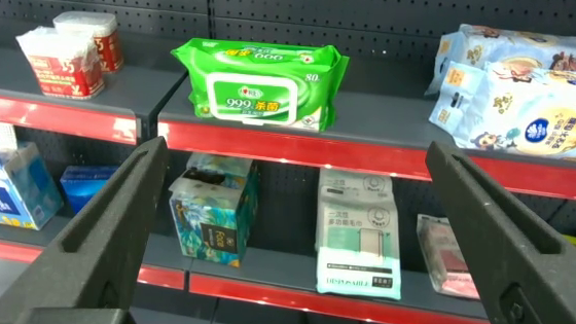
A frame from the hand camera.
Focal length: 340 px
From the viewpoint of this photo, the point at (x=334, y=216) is 73.6 cm away.
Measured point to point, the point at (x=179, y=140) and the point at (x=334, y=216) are 39.7 cm apart.
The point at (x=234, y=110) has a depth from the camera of 44.2 cm.
